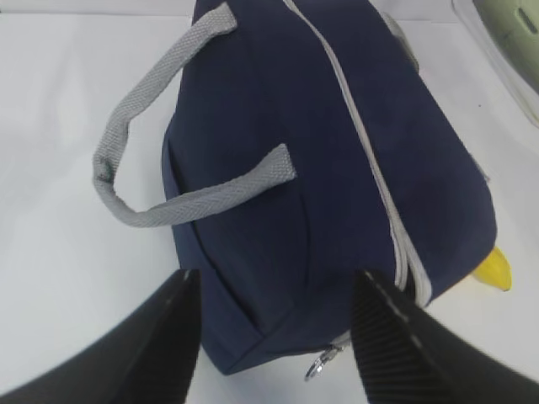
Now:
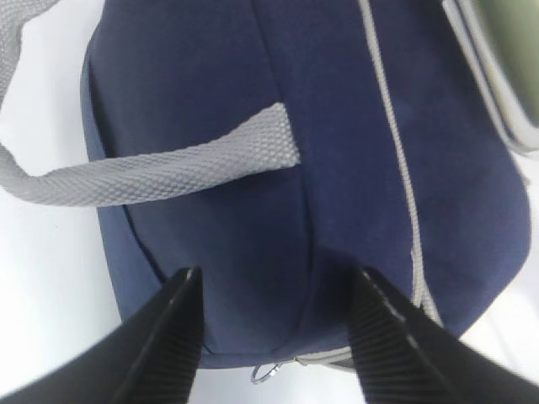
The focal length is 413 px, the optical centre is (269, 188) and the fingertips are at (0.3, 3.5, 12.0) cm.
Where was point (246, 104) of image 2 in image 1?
[262, 147]
